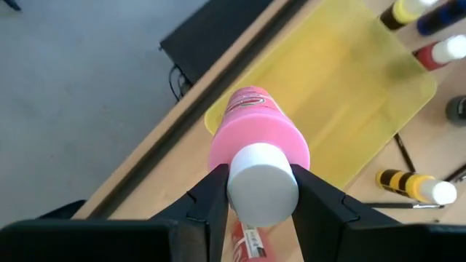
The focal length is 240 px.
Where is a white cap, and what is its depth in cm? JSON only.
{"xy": [263, 185], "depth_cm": 8.5}
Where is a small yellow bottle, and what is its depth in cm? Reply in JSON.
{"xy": [416, 185], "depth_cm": 28.5}
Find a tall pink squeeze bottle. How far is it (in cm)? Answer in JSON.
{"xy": [259, 144], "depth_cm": 9.9}
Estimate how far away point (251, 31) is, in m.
0.35
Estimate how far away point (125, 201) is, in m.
0.34
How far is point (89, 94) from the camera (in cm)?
115.8
